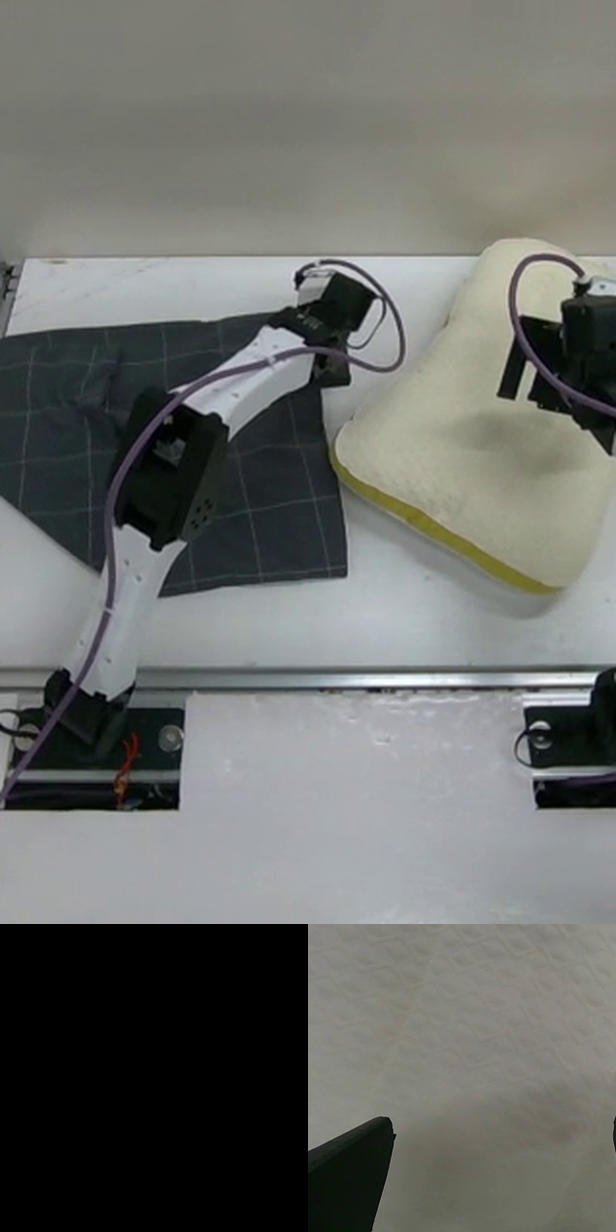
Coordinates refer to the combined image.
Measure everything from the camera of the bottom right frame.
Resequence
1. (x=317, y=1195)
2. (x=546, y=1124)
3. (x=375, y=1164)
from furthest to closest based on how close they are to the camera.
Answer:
(x=546, y=1124) → (x=375, y=1164) → (x=317, y=1195)

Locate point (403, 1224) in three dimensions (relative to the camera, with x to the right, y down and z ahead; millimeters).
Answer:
(-31, 79, 212)

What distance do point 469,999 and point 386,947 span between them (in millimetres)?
53

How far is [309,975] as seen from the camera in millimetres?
215

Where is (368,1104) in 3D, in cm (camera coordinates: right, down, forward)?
(-5.1, 1.4, 22.0)

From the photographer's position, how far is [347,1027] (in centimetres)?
21.7

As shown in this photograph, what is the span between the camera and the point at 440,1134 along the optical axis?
213 mm

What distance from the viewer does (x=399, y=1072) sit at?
21.7 cm

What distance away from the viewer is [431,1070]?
0.701 ft

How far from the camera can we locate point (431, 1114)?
0.701 ft

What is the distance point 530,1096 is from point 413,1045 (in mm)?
69

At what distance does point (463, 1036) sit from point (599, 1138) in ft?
0.299

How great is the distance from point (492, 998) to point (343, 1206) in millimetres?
133

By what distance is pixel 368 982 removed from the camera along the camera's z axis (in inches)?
8.46

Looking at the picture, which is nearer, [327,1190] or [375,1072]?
[327,1190]

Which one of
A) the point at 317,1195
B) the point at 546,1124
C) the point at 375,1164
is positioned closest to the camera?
the point at 317,1195

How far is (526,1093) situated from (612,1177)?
64 millimetres

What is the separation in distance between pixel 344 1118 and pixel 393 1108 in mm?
27

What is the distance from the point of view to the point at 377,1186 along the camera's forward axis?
13.5 cm

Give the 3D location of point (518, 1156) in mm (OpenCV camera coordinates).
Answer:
(30, 42, 205)

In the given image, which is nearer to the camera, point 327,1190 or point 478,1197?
point 327,1190

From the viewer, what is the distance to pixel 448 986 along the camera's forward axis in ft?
0.691
